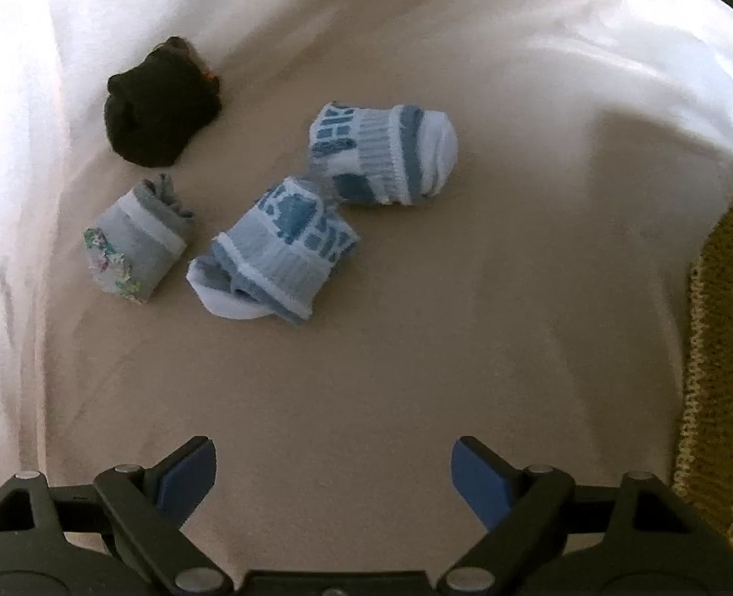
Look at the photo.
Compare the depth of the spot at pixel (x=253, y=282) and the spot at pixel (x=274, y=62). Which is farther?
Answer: The spot at pixel (x=274, y=62)
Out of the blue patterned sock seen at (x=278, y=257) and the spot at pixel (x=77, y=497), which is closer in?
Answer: The spot at pixel (x=77, y=497)
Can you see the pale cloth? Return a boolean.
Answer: True
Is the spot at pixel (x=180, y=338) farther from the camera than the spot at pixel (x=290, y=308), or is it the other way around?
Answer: The spot at pixel (x=180, y=338)
